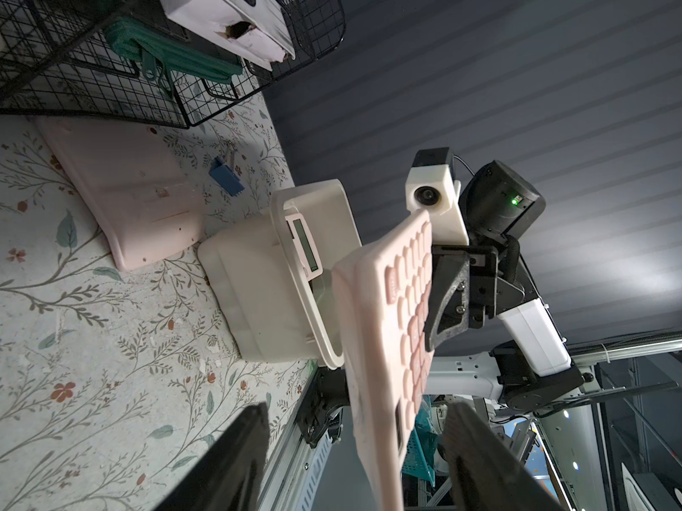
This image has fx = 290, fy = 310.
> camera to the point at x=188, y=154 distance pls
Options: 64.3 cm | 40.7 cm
40.7 cm
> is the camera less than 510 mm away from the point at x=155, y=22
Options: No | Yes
Yes
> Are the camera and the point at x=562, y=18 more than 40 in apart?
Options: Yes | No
No
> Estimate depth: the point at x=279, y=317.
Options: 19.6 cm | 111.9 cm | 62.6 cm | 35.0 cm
35.0 cm
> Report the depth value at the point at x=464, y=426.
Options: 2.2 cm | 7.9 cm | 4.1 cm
7.9 cm
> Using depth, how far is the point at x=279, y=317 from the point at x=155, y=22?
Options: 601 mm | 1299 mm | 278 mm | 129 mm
278 mm
